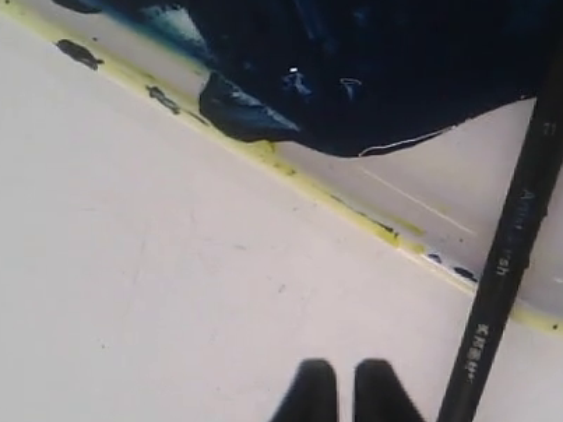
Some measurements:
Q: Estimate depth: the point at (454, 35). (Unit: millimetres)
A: About 201 mm from the camera.
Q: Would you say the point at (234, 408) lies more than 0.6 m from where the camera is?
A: No
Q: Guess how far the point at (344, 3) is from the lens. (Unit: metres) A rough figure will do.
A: Around 0.21 m.
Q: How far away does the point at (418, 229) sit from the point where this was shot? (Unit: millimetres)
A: I'd say 210 mm.
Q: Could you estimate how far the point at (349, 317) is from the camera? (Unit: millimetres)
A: About 231 mm from the camera.
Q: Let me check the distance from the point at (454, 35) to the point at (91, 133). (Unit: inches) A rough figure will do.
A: About 5 in apart.
